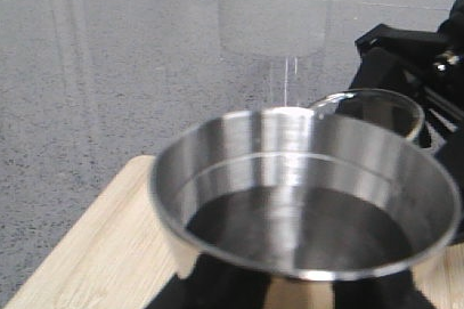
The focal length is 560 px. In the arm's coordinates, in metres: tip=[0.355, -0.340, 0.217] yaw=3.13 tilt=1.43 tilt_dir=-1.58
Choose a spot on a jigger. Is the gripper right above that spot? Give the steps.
Jigger: pixel (308, 225)
Where the gripper would land: (288, 293)
Offset right in the image: about 0.004 m
Offset up in the image: about -0.002 m
Image right, in the arm's axes = (cos(yaw), sin(yaw)) = (cos(3.13), sin(3.13)) = (-1.000, 0.012)
Image up, in the arm's axes = (-sin(yaw), cos(yaw)) = (-0.012, -1.000)
Move = offset right * image right + offset up * image up = 0.004 * (-1.000, 0.012) + (-0.002) * (-0.012, -1.000) = (-0.004, 0.002) m
Goal = tip + move = (0.355, -0.340) + (-0.004, 0.002) = (0.351, -0.338) m
Distance to move = sqrt((-0.004)^2 + 0.002^2) = 0.004 m
Lined up (within 0.02 m)? 0.004 < 0.02, so yes
